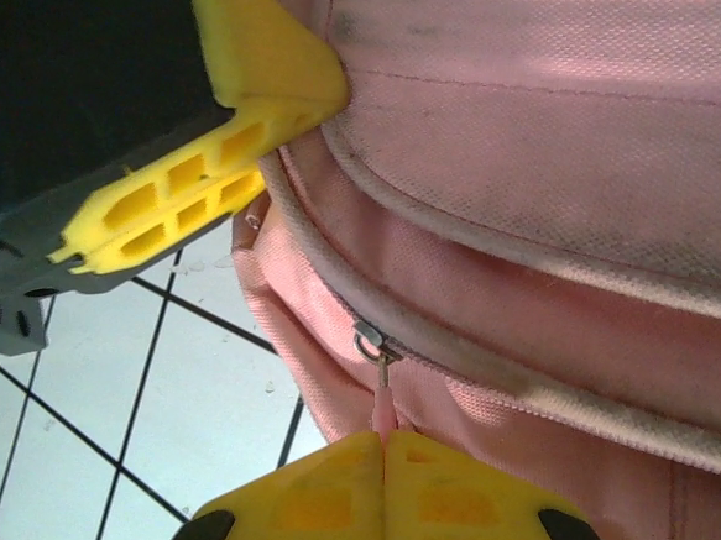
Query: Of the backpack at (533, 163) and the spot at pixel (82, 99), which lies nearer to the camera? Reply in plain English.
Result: The spot at pixel (82, 99) is nearer.
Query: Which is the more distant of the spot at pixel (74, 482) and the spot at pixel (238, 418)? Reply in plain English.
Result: My answer is the spot at pixel (74, 482).
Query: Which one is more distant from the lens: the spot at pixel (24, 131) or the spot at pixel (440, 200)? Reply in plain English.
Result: I think the spot at pixel (440, 200).
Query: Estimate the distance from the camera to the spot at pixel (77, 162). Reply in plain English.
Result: Looks like 6.9 cm.
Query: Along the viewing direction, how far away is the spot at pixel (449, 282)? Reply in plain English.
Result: 9.6 cm.
